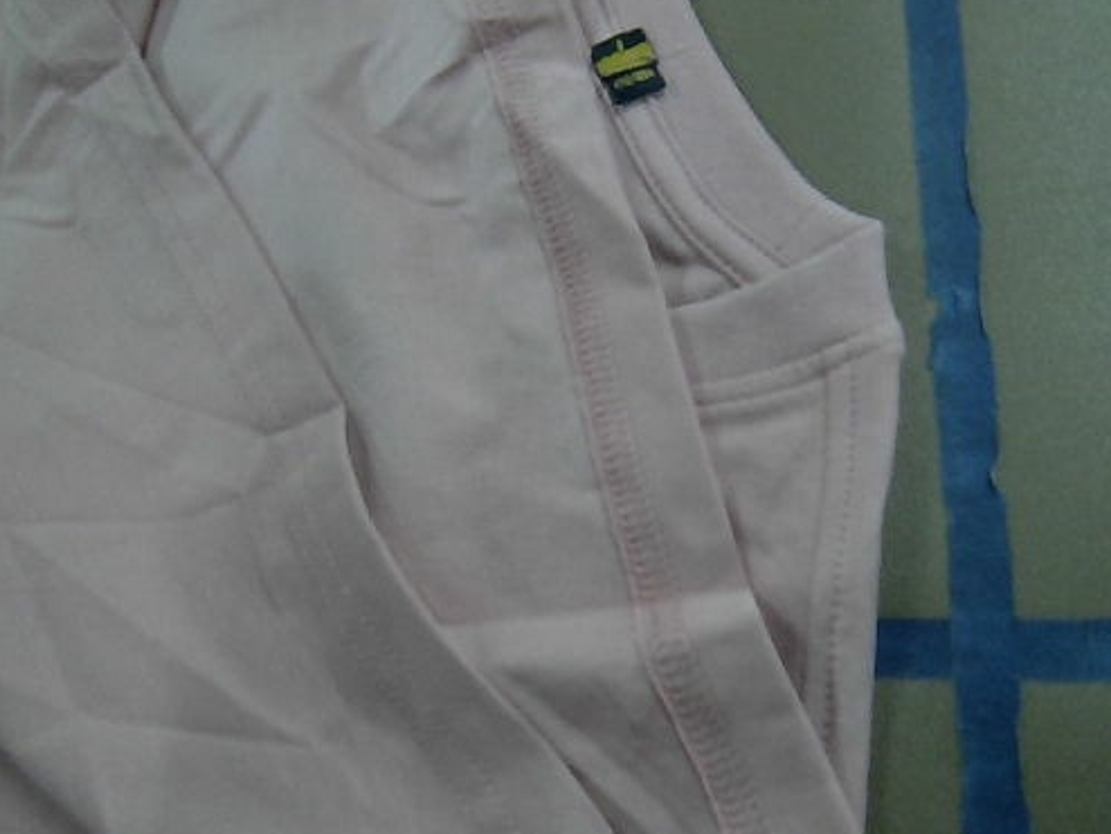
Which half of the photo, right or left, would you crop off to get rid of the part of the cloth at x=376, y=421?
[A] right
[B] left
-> B
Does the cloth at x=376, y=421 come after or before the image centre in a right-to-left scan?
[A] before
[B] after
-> B
